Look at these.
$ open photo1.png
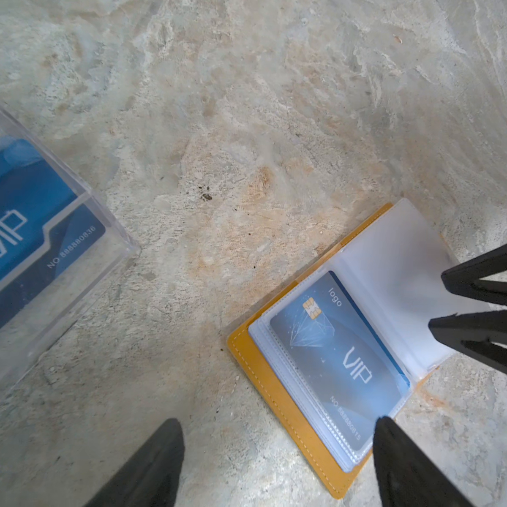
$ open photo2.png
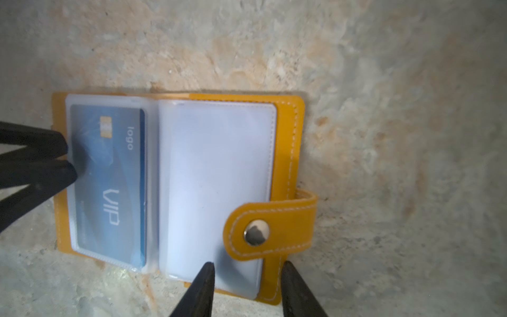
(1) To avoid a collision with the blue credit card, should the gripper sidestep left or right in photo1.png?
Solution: left
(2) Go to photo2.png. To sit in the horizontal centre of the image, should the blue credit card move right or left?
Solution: right
